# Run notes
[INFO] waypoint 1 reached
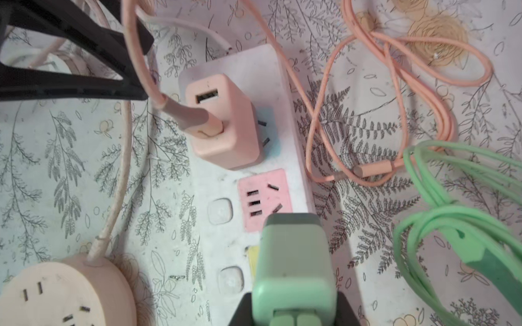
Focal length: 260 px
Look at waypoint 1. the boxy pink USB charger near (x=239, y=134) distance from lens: 5 inches.
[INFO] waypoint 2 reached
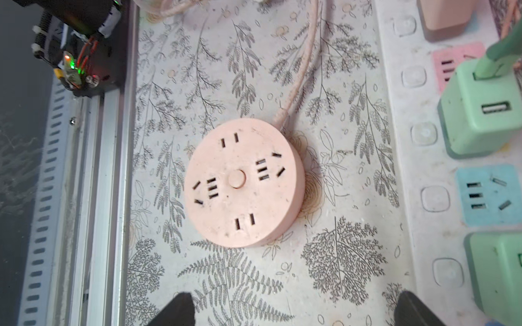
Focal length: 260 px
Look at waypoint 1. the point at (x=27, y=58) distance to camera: 11 inches.
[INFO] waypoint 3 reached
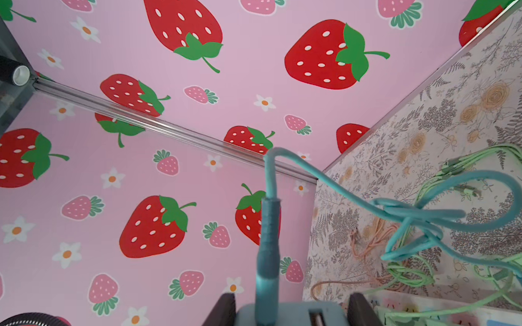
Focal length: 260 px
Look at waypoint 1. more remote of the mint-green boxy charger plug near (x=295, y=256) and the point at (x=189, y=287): The point at (x=189, y=287).
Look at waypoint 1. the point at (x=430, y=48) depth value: 7 inches.
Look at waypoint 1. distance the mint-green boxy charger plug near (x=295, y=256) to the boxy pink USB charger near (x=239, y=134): 3 inches.
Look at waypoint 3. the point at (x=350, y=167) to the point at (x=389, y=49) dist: 13 inches.
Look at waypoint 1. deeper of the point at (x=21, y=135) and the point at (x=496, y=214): The point at (x=21, y=135).
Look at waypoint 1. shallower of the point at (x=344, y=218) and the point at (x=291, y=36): The point at (x=344, y=218).
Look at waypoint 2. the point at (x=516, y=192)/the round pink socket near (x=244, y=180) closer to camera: The point at (x=516, y=192).
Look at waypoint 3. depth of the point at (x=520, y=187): 10 inches.
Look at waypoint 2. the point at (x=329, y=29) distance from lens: 10 inches.
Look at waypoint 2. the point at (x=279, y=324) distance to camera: 8 inches.
